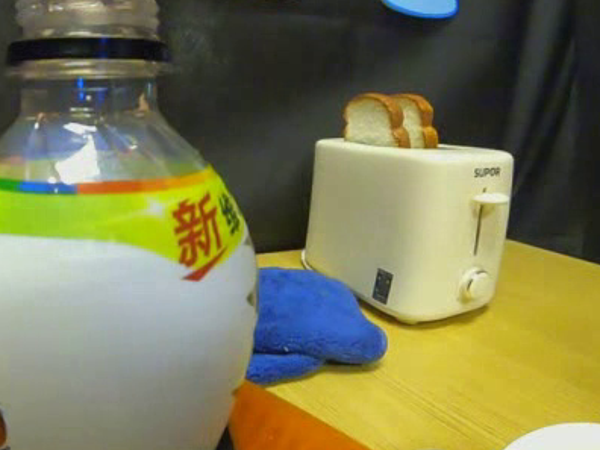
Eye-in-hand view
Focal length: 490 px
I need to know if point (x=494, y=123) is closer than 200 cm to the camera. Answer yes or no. Yes
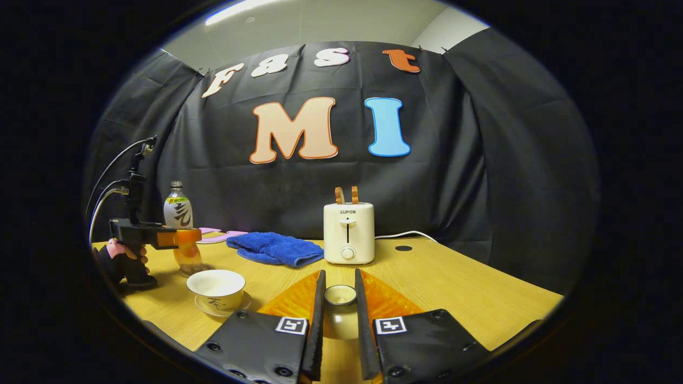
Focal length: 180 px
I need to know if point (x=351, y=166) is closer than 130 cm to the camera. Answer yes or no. Yes
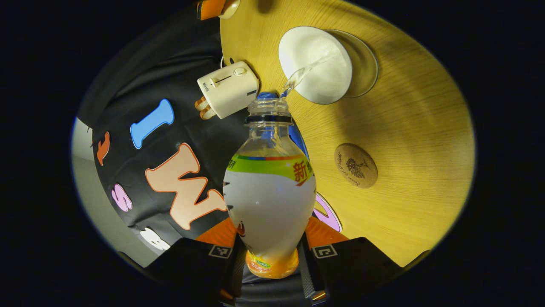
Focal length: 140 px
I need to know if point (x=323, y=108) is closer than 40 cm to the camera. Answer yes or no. Yes
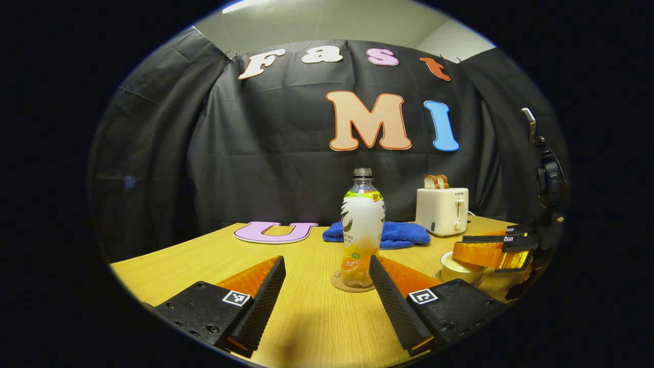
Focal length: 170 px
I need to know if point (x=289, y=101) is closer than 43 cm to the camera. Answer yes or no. No
